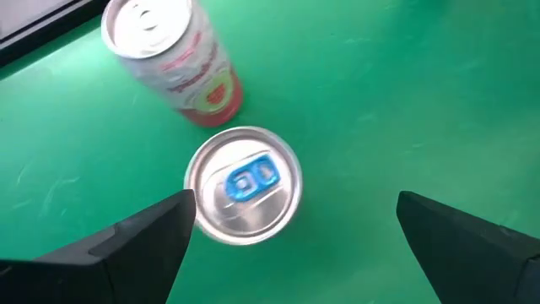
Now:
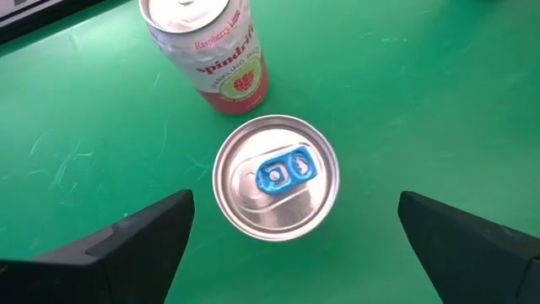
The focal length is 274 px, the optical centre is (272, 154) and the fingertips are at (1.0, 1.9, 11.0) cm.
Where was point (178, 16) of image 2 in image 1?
[142, 42]
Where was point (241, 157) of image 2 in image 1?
[210, 170]
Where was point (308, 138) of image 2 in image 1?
[269, 146]
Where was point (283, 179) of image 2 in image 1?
[250, 186]
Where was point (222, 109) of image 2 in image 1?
[199, 123]
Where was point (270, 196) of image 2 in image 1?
[240, 203]
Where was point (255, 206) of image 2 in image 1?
[226, 212]
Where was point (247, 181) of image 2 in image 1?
[218, 191]
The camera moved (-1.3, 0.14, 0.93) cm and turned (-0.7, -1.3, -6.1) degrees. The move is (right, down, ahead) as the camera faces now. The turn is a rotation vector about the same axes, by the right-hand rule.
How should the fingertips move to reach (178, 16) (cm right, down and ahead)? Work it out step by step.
In image 1: (142, 42)
Lens distortion: small
With the camera's turn undone = (142, 42) rotated by (0.7, 1.3, 6.1) degrees = (162, 26)
Shift in x = 162 - 178 = -16 px
Pixels from centre = 162 - 272 = -110 px
Depth = (focal length * move right - pixels from centre * move ahead) / shift = (274 * (-1.3) - (-110) * 0.93) / (-16) = (-356.2 - (-102.3)) / (-16) = -253.9 / (-16) = 15.9 cm
Right of the camera = (x - centre x) * depth / focal length = (178 - 272) * 15.9 / 274 = -5.5 cm
Down from the camera = (y - centre y) * depth / focal length = (16 - 154) * 15.9 / 274 = -8.0 cm
From the fingertips = (right, down, depth) - fingertips = (-5.5, -8.0, 15.9) - (1.0, 1.9, 11.0) = (-6.5, -9.9, 4.9) cm
Between the fingers? no
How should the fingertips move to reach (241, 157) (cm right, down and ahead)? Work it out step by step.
In image 1: (210, 170)
Lens distortion: small
With the camera's turn undone = (210, 170) rotated by (0.7, 1.3, 6.1) degrees = (215, 160)
Shift in x = 215 - 241 = -26 px
Pixels from centre = 215 - 272 = -57 px
Depth = (focal length * move right - pixels from centre * move ahead) / shift = (274 * (-1.3) - (-57) * 0.93) / (-26) = (-356.2 - (-53.01)) / (-26) = -303.19 / (-26) = 11.7 cm
Right of the camera = (x - centre x) * depth / focal length = (241 - 272) * 11.7 / 274 = -1.3 cm
Down from the camera = (y - centre y) * depth / focal length = (157 - 154) * 11.7 / 274 = 0.1 cm
From the fingertips = (right, down, depth) - fingertips = (-1.3, 0.1, 11.7) - (1.0, 1.9, 11.0) = (-2.3, -1.8, 0.7) cm
Between the fingers? maybe
